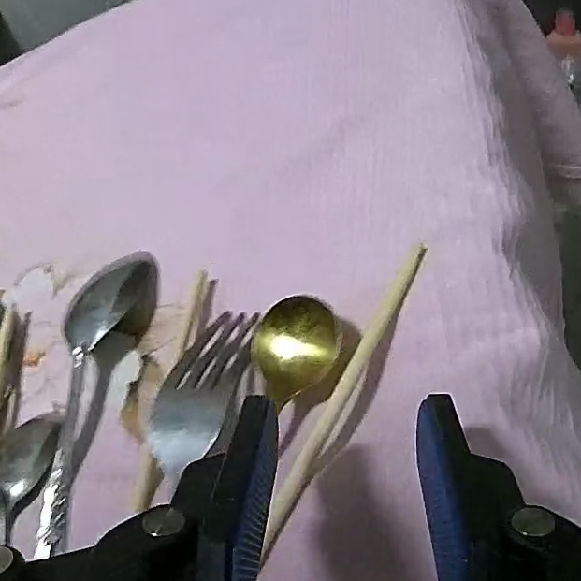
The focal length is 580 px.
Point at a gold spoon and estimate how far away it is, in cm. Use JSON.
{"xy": [297, 347], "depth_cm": 16.3}
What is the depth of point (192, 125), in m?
0.273
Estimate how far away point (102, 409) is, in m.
0.188
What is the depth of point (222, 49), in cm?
30.9
